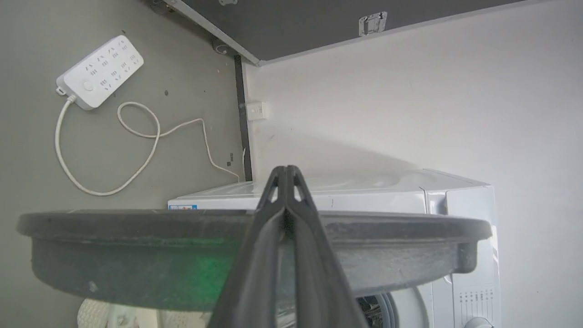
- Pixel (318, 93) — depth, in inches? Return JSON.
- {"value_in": 44.8}
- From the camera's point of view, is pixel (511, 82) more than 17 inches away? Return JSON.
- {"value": true}
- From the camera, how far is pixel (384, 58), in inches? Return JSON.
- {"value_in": 40.5}
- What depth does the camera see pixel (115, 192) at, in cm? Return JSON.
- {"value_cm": 57.1}
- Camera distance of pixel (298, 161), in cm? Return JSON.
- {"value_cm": 113.6}
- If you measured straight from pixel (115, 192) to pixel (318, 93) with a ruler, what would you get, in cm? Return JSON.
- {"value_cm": 93.0}
